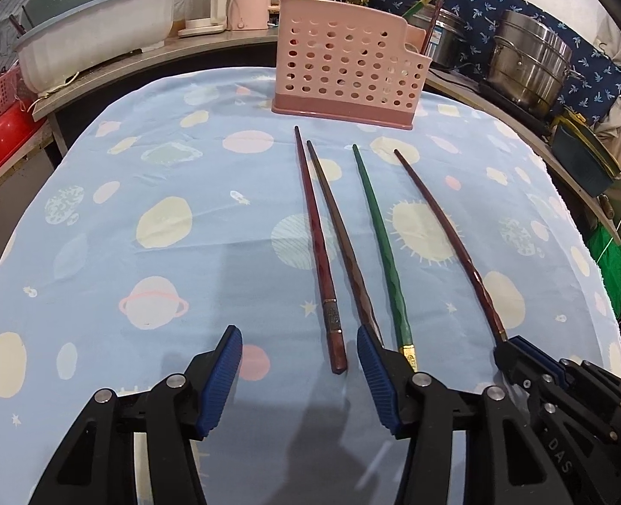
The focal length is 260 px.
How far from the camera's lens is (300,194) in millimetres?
199

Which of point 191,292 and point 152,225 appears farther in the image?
point 152,225

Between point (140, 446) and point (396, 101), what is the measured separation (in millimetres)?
395

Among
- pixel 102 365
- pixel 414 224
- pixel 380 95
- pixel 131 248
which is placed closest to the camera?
pixel 102 365

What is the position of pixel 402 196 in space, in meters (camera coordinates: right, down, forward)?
(0.080, -0.049, 0.214)

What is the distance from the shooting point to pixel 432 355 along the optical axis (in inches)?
5.24

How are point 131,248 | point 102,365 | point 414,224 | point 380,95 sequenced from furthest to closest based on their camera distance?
point 380,95, point 414,224, point 131,248, point 102,365

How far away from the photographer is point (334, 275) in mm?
158

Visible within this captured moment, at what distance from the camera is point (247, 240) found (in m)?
0.167

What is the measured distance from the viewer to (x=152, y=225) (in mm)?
164

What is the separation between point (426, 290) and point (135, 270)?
0.190 metres

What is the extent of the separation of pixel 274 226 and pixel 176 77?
34.8cm

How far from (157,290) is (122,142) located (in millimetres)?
218

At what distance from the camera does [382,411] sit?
2.91 inches

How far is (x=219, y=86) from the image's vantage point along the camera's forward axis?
301 mm

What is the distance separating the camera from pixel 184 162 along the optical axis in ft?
0.683

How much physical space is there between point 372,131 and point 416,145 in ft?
0.177

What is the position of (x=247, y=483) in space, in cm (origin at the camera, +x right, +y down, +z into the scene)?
(-2.8, 10.6, 8.4)

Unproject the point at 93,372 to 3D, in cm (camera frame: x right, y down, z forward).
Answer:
(-12.0, 6.6, 9.8)

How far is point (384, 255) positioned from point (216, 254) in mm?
108

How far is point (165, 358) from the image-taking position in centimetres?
11.4

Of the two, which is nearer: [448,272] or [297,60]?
[448,272]

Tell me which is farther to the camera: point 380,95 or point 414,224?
point 380,95
